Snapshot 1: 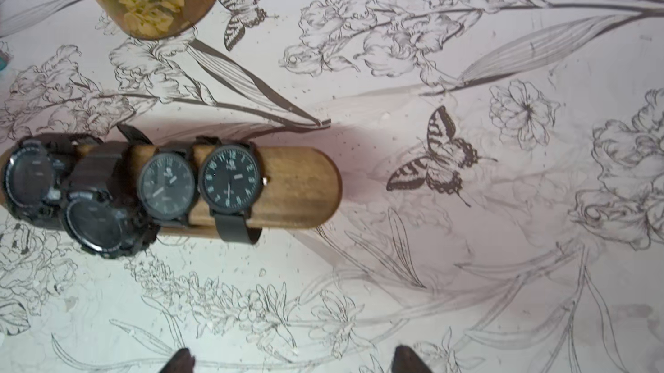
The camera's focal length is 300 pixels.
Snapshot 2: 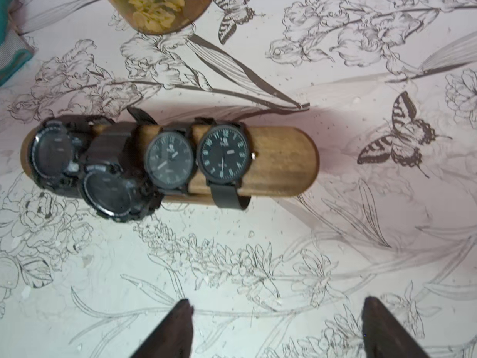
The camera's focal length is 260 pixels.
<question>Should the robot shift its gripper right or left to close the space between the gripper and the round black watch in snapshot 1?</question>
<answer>Left</answer>
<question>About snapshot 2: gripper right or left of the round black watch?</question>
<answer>Right</answer>
